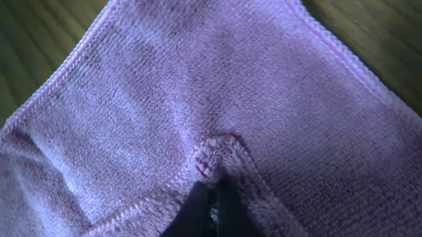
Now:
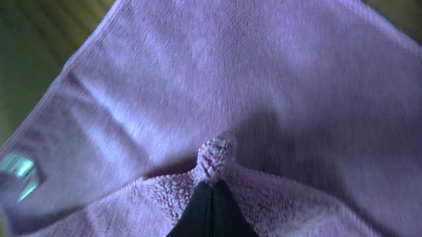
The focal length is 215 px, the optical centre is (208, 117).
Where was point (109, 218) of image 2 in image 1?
out of view
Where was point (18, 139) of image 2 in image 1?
out of view
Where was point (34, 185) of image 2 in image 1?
out of view
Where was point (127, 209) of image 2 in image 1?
out of view
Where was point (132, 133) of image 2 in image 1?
[87, 211]
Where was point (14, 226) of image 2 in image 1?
out of view
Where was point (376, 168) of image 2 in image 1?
out of view
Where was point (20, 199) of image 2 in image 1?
out of view
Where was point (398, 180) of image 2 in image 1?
out of view
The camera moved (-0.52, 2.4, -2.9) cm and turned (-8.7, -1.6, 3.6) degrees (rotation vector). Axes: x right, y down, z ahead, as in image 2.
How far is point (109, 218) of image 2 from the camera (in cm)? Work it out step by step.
Match in image 1: out of view, so can't triangulate
Depth ≈ 15.8 cm
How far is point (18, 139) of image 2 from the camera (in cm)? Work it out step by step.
Match in image 1: out of view, so can't triangulate
Depth ≈ 17.7 cm
